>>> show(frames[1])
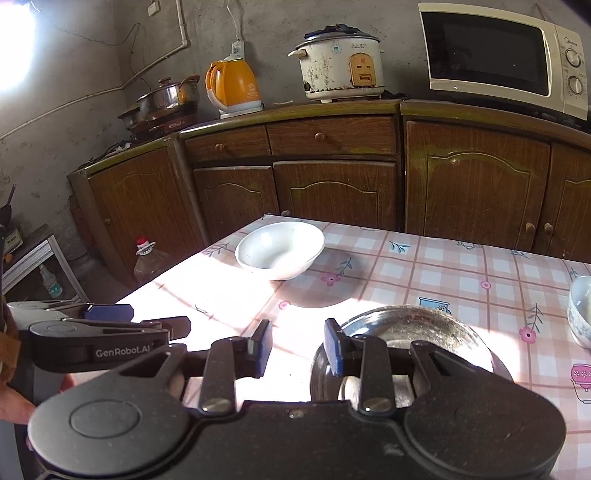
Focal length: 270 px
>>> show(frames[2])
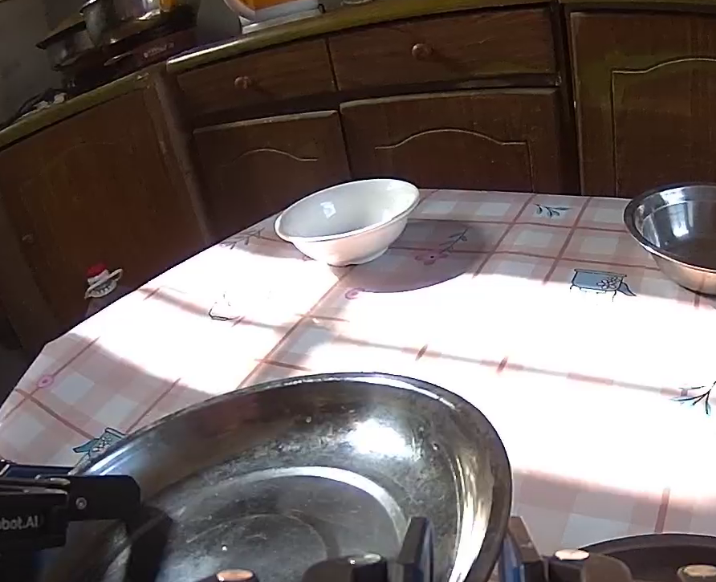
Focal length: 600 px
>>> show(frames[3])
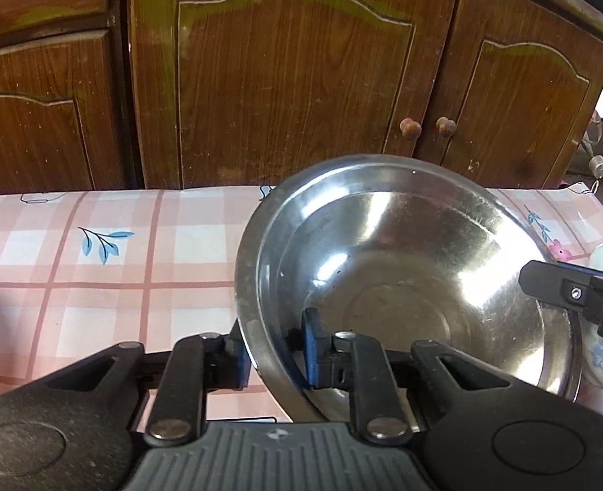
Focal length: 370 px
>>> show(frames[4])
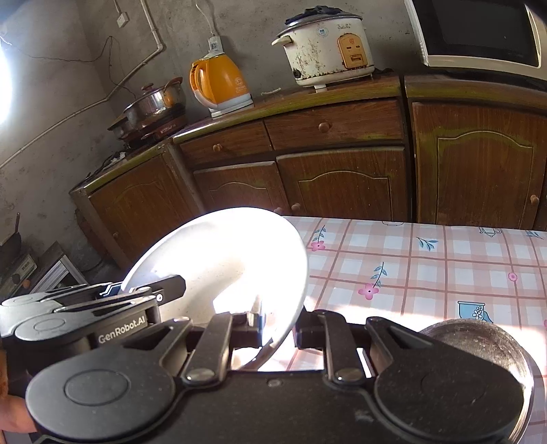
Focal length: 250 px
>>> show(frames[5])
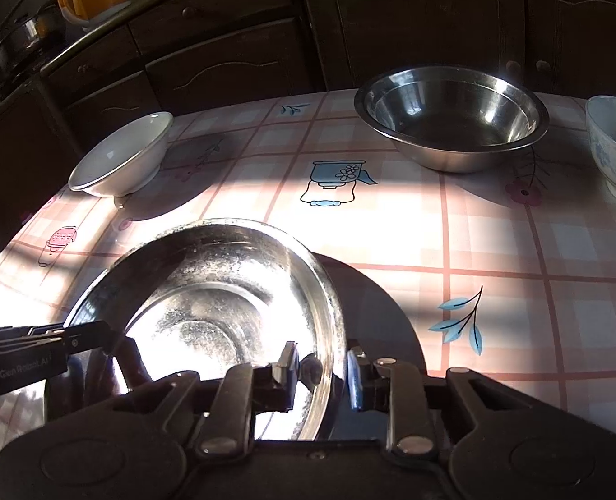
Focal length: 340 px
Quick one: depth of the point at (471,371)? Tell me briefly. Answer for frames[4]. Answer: Roughly 4.7 centimeters.
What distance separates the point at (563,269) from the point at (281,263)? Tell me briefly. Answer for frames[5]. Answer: approx 18.2 centimeters
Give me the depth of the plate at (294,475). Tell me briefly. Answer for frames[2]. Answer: It's roughly 22.1 centimeters from the lens.
